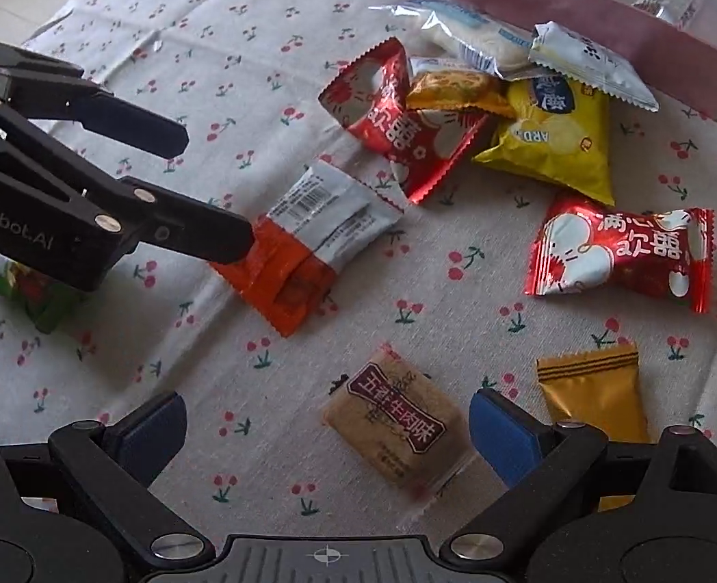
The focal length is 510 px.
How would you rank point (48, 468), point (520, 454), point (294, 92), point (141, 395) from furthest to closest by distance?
point (294, 92), point (141, 395), point (520, 454), point (48, 468)

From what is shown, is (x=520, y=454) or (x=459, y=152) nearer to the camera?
(x=520, y=454)

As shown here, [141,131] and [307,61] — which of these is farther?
[307,61]

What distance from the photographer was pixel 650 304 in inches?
7.56

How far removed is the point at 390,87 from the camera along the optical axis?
22.2cm

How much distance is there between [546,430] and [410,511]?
3.62 inches

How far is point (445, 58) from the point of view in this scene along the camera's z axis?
25.4cm

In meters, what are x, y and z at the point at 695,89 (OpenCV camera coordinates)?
(0.191, -0.110, 0.224)

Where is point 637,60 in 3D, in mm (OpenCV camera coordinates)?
(161, -129, 238)

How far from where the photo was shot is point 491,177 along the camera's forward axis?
229mm

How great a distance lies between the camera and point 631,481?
81 mm

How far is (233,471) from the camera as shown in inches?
7.24

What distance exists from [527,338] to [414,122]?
104mm

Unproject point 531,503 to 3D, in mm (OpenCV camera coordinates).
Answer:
(26, 31, 68)

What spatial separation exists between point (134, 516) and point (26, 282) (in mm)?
173

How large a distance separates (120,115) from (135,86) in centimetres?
12.1

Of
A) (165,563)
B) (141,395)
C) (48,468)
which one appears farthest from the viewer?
(141,395)

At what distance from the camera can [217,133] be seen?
264mm

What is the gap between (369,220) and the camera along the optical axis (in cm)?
22.0

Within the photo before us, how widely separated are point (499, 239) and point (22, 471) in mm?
195

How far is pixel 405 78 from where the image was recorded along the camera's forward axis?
0.231 m

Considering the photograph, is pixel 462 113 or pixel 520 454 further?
pixel 462 113

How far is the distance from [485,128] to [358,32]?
0.391 ft
